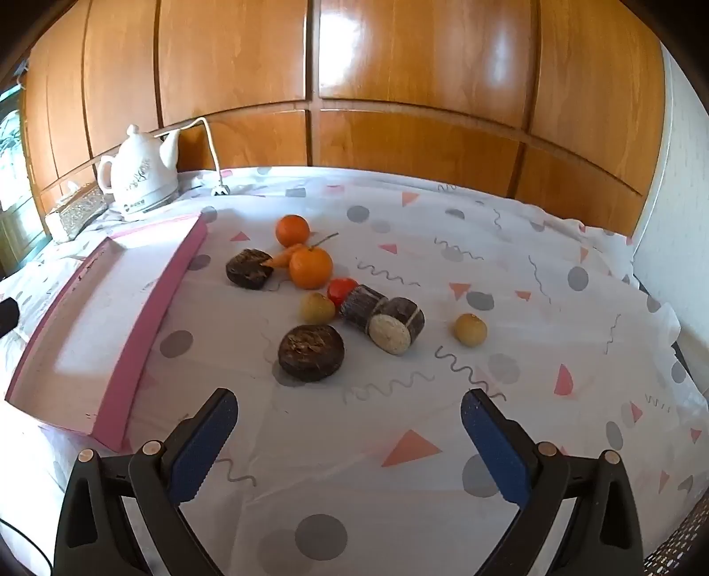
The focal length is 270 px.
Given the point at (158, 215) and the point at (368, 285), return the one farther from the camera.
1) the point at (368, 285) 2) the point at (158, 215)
2
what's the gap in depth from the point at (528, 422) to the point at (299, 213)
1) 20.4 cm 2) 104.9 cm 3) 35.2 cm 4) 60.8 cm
1
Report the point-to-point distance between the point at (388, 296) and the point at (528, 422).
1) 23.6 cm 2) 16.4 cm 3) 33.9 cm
2
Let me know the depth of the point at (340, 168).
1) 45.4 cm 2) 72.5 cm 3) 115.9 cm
1
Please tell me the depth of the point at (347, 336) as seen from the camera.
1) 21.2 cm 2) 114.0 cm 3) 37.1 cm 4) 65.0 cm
1
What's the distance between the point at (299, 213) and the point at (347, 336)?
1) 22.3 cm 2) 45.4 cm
1
